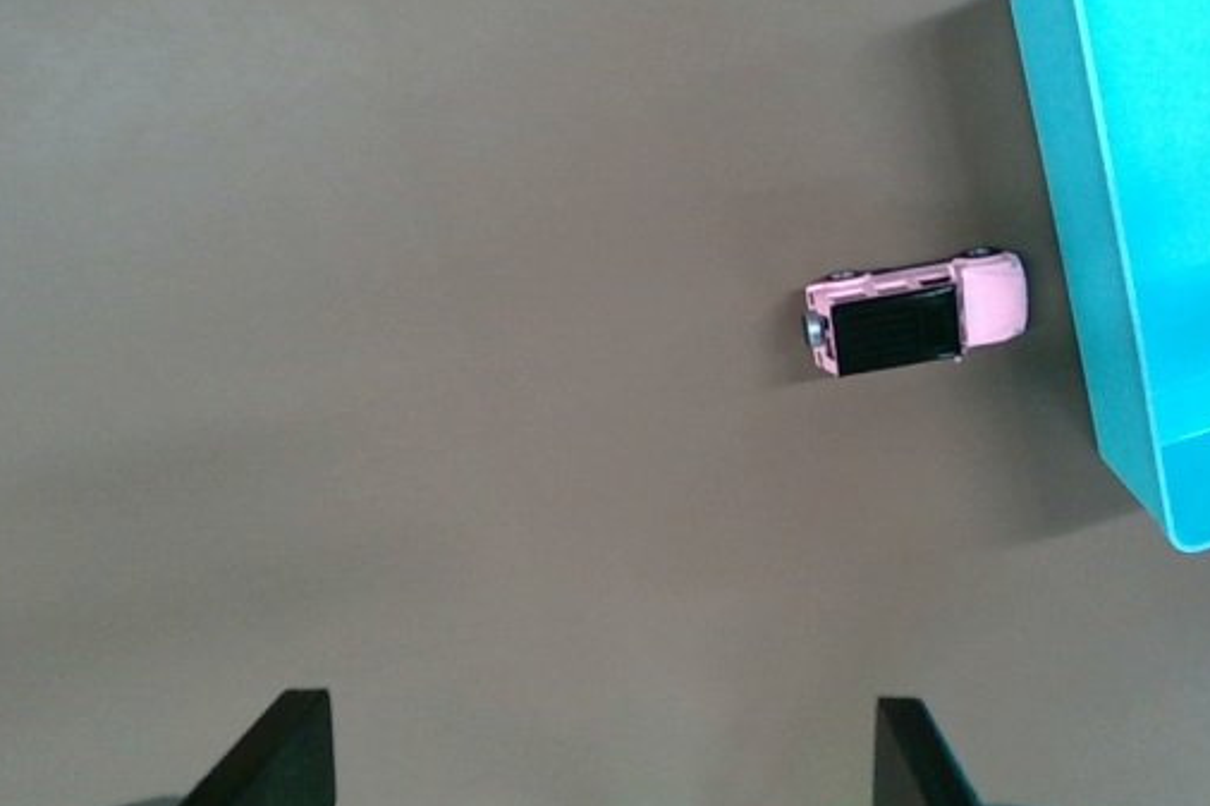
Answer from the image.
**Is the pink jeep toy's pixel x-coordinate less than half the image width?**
No

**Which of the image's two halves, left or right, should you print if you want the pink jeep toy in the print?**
Right

